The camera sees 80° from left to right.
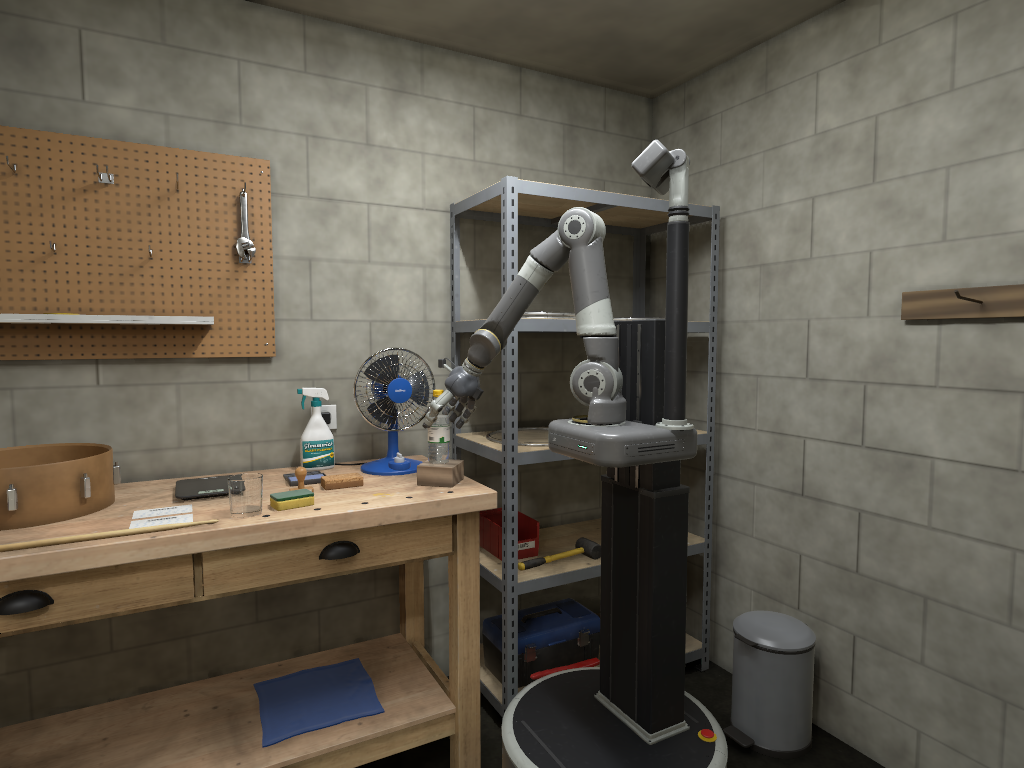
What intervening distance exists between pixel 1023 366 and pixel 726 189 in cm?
115.6

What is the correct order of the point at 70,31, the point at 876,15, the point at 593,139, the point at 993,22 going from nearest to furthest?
the point at 993,22 < the point at 70,31 < the point at 876,15 < the point at 593,139

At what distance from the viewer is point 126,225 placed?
5.745ft

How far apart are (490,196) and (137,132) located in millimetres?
1045

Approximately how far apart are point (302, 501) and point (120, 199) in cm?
103.4

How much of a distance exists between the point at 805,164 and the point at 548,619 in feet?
5.954

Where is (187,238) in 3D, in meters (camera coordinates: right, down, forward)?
(-0.975, -0.437, 1.826)

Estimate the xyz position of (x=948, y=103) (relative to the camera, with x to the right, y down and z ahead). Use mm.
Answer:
(1179, -757, 1641)

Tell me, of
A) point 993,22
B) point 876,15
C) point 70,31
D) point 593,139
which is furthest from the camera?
point 593,139

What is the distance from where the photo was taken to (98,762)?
1527 mm

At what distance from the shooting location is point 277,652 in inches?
80.78

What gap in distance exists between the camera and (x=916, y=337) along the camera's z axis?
1734mm

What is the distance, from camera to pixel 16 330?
1.648 metres

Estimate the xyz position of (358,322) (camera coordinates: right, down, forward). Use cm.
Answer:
(-53.3, -21.3, 210.9)

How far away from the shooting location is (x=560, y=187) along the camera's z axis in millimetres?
1938

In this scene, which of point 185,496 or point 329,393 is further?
point 329,393

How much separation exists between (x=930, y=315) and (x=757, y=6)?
43.15 inches

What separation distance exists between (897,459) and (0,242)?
101.46 inches

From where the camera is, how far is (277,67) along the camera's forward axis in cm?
193.5

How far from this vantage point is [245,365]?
194.7 centimetres

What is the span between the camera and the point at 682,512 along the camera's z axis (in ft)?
5.191

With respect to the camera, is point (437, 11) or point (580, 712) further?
point (437, 11)

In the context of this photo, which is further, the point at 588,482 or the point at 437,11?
the point at 588,482
